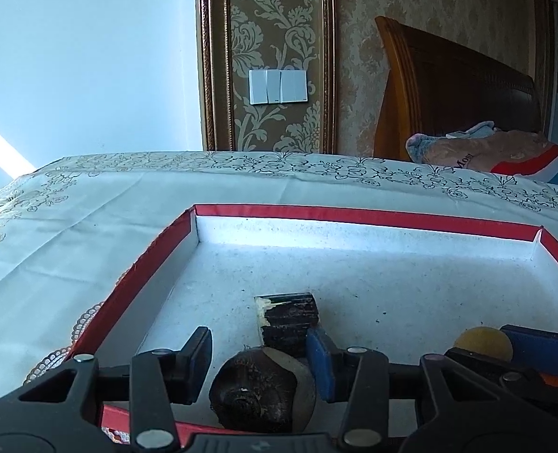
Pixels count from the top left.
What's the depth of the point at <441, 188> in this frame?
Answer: 44cm
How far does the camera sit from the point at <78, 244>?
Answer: 29cm
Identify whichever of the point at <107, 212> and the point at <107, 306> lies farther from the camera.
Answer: the point at <107, 212>
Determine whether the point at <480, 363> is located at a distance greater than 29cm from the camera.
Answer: nope
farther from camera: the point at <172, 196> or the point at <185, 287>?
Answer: the point at <172, 196>
